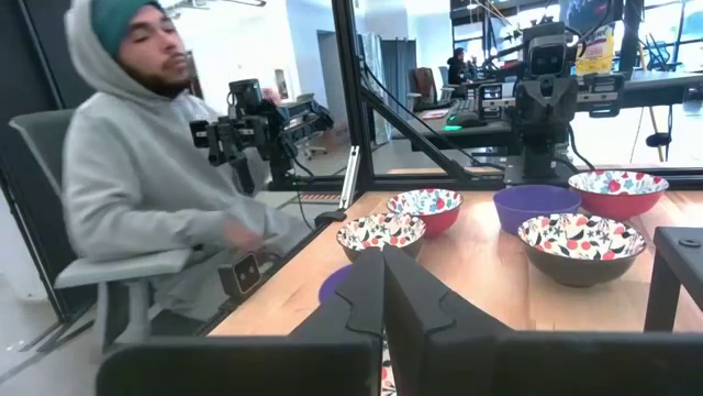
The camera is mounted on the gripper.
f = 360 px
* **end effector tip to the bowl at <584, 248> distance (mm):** 409
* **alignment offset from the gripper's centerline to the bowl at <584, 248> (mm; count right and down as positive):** 267, 143
